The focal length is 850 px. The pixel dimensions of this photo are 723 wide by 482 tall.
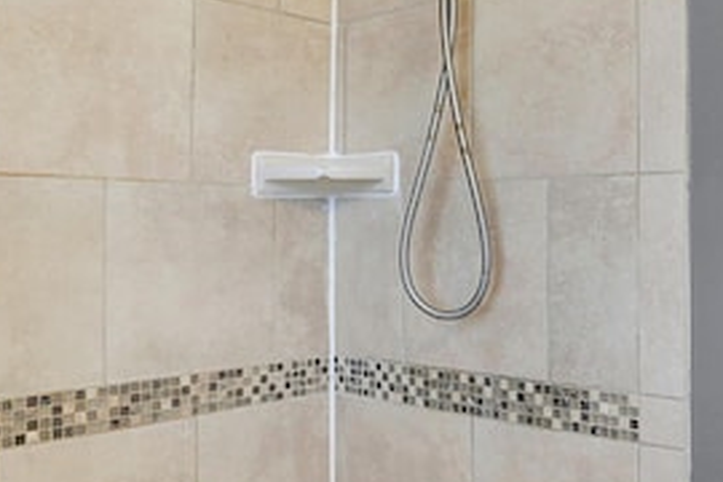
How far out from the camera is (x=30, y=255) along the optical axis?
4.42 ft

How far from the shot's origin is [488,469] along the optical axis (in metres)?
1.42

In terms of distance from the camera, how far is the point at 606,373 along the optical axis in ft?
4.09

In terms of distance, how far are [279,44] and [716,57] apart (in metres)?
0.81

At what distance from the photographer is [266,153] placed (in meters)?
1.60

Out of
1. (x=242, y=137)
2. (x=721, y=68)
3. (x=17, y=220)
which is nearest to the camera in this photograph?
(x=721, y=68)

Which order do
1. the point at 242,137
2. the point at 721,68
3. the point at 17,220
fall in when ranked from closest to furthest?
the point at 721,68
the point at 17,220
the point at 242,137

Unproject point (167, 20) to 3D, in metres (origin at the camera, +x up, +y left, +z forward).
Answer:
(0.36, 0.30, 1.48)

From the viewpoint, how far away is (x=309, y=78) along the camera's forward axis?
65.6 inches

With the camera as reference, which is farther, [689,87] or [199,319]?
[199,319]

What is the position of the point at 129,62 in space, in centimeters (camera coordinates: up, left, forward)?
(28, 35, 144)

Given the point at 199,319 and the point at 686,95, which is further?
the point at 199,319

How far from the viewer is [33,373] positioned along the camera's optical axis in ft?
4.45

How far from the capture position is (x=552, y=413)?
132cm

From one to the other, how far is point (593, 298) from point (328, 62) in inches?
28.9

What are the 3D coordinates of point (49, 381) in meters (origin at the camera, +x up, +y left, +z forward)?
(-0.21, 0.45, 1.37)

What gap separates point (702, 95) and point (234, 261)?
85 centimetres

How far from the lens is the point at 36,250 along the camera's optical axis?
1.35m

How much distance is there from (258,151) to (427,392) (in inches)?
20.8

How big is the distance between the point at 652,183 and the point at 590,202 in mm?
108

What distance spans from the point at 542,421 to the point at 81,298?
2.40 feet

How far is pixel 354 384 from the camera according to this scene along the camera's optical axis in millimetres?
1676
